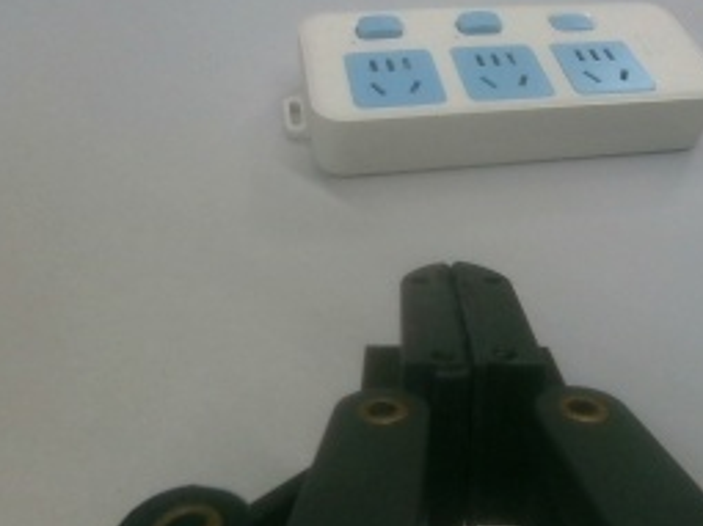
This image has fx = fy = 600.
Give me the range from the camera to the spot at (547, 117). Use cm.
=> The spot at (547, 117) sits about 22.0cm away.
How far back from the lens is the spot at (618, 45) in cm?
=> 24.2cm.
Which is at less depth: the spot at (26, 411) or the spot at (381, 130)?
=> That would be the spot at (26, 411).
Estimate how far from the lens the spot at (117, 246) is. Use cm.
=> I'd say 21.3cm.
